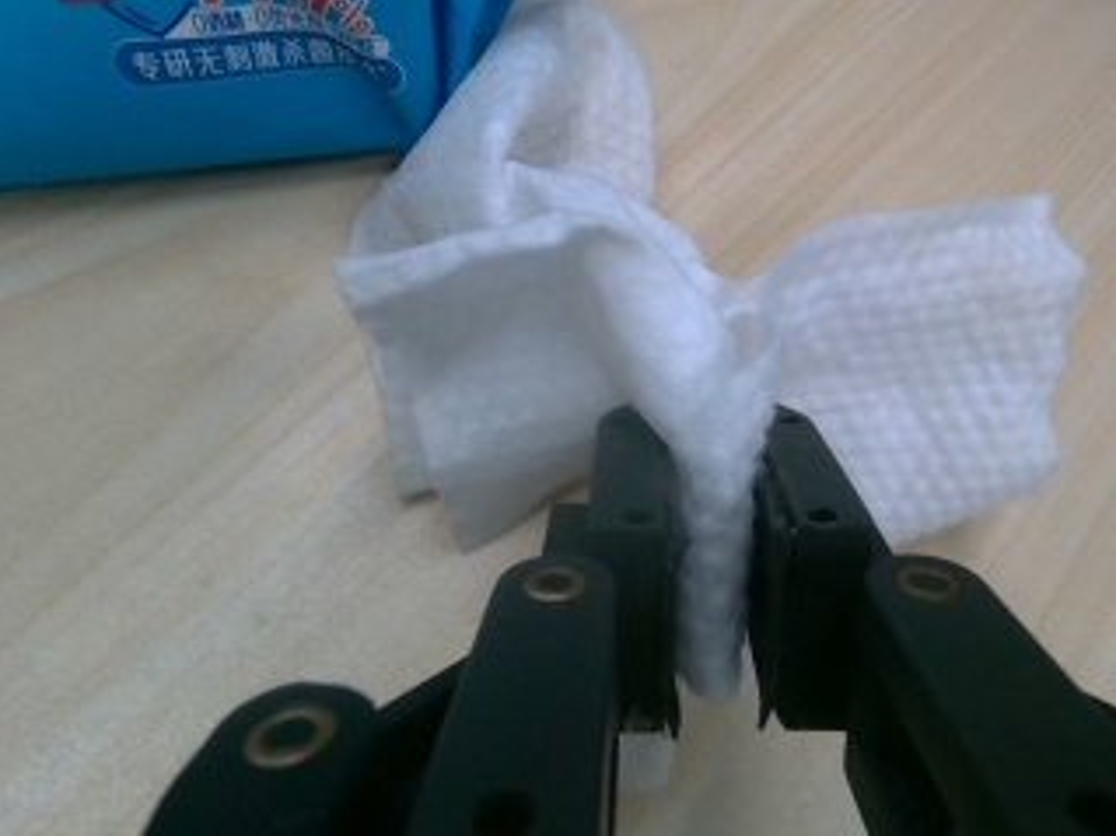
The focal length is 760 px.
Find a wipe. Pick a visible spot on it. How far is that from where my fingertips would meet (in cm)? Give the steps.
Where the fingertips would meet: pixel (691, 467), depth ≈ 11.4 cm
Wipe: pixel (547, 309), depth ≈ 9.1 cm
Forward = object depth − fingertip depth = 9.1 − 11.4 = -2.3 cm
Right of the fingertips ≈ -1.9 cm
Down from the fingertips ≈ -2.0 cm
Total distance = √(forward² + right² + down²) = √((-2.3)² + (-1.9)² + (-2.0)²) = 3.6 cm
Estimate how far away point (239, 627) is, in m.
0.106
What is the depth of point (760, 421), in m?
0.086
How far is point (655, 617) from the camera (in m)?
0.071
